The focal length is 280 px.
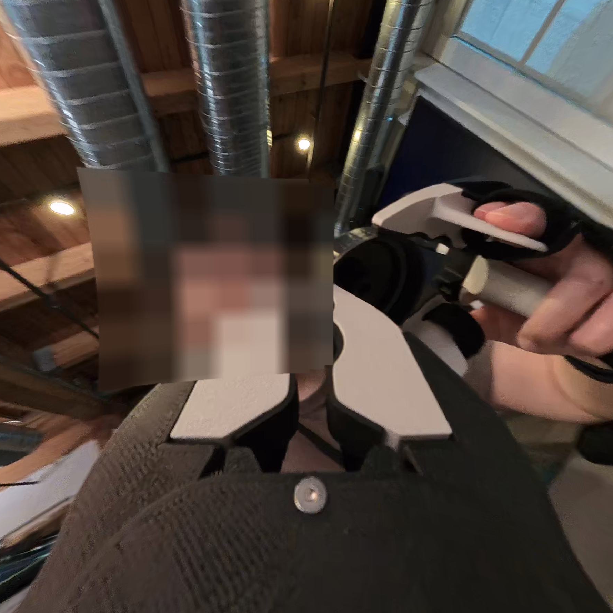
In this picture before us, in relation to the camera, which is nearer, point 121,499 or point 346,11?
point 121,499

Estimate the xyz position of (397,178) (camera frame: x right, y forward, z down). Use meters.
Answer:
(0.561, 1.650, -0.778)

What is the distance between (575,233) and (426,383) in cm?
11.1

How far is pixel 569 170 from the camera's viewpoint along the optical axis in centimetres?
183.3

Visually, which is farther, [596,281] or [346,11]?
[346,11]

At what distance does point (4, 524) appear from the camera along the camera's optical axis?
158.73 inches

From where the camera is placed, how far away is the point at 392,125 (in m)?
2.88

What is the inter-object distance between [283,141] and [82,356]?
3430 millimetres

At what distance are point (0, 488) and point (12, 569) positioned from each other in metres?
1.44

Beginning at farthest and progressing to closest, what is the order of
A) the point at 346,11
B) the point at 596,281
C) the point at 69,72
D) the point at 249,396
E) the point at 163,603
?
the point at 346,11 > the point at 69,72 > the point at 596,281 > the point at 249,396 > the point at 163,603

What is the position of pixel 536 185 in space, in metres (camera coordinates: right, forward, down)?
(0.939, 1.083, -0.493)

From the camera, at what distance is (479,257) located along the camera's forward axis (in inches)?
6.83

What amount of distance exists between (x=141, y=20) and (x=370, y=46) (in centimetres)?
189.1

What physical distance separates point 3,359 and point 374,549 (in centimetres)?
367.1

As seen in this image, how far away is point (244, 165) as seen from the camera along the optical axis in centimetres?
213.3

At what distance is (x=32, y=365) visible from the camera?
324.1 centimetres

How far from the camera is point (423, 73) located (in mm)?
2285

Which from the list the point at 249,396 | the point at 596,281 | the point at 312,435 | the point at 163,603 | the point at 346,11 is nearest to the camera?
the point at 163,603

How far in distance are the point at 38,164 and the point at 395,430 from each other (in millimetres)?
3011

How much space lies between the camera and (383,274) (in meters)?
0.15

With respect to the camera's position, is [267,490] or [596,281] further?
[596,281]

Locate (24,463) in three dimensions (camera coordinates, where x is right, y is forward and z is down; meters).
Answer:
(-4.154, 4.322, 2.325)

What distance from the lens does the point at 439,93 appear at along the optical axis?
220.5 centimetres
